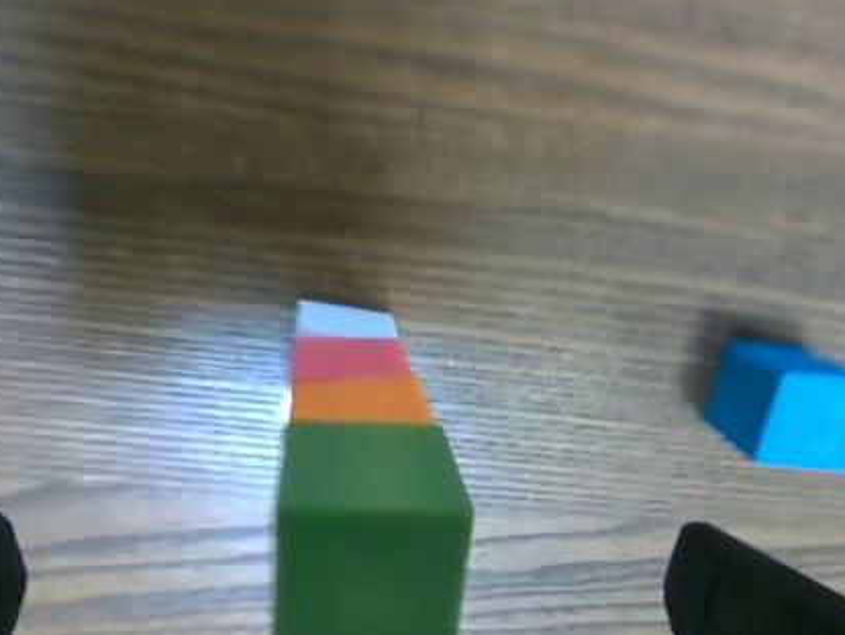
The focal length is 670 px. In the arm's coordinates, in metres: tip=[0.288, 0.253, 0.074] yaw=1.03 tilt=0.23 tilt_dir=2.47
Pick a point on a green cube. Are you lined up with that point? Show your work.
Green cube: at (372, 533)
Spot straight below the gripper: (344, 557)
Gap right in the image ≈ 0.003 m
Gap up in the image ≈ 0.011 m
Image right, in the arm's axes = (cos(yaw), sin(yaw)) = (cos(1.03), sin(1.03)) = (0.515, 0.857)
Image up, in the arm's axes = (-sin(yaw), cos(yaw)) = (-0.857, 0.515)
Move = gap right × image right + gap up × image up = 0.003 × (0.515, 0.857) + 0.011 × (-0.857, 0.515) = (-0.008, 0.008) m
New position = tip + move = (0.288, 0.253) + (-0.008, 0.008) = (0.280, 0.261) m
Length of the move = √((-0.008)² + 0.008²) = 0.011 m
Lined up (within 0.02 m)? 0.011 < 0.02, so yes
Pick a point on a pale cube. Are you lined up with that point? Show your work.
Pale cube: at (343, 319)
Spot straight below the gripper: (344, 557)
Gap right in the image ≈ 0.001 m
Gap up in the image ≈ 0.018 m
Image right, in the arm's axes = (cos(yaw), sin(yaw)) = (cos(1.03), sin(1.03)) = (0.515, 0.857)
Image up, in the arm's axes = (-sin(yaw), cos(yaw)) = (-0.857, 0.515)
Move = gap right × image right + gap up × image up = 0.001 × (0.515, 0.857) + 0.018 × (-0.857, 0.515) = (-0.015, 0.010) m
New position = tip + move = (0.288, 0.253) + (-0.015, 0.010) = (0.273, 0.263) m
Length of the move = √((-0.015)² + 0.010²) = 0.018 m
Lined up (within 0.02 m)? 0.018 < 0.02, so yes
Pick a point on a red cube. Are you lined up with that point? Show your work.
Red cube: at (345, 360)
Spot straight below the gripper: (344, 557)
Gap right in the image ≈ 0.001 m
Gap up in the image ≈ 0.016 m
Image right, in the arm's axes = (cos(yaw), sin(yaw)) = (cos(1.03), sin(1.03)) = (0.515, 0.857)
Image up, in the arm's axes = (-sin(yaw), cos(yaw)) = (-0.857, 0.515)
Move = gap right × image right + gap up × image up = 0.001 × (0.515, 0.857) + 0.016 × (-0.857, 0.515) = (-0.013, 0.009) m
New position = tip + move = (0.288, 0.253) + (-0.013, 0.009) = (0.275, 0.262) m
Length of the move = √((-0.013)² + 0.009²) = 0.016 m
Lined up (within 0.02 m)? 0.016 < 0.02, so yes
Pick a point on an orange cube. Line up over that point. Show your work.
Orange cube: at (360, 403)
Spot straight below the gripper: (344, 557)
Gap right in the image ≈ 0.003 m
Gap up in the image ≈ 0.015 m
Image right, in the arm's axes = (cos(yaw), sin(yaw)) = (cos(1.03), sin(1.03)) = (0.515, 0.857)
Image up, in the arm's axes = (-sin(yaw), cos(yaw)) = (-0.857, 0.515)
Move = gap right × image right + gap up × image up = 0.003 × (0.515, 0.857) + 0.015 × (-0.857, 0.515) = (-0.011, 0.010) m
New position = tip + move = (0.288, 0.253) + (-0.011, 0.010) = (0.277, 0.263) m
Length of the move = √((-0.011)² + 0.010²) = 0.015 m
Lined up before the move (within 0.02 m)? 0.015 < 0.02, so yes
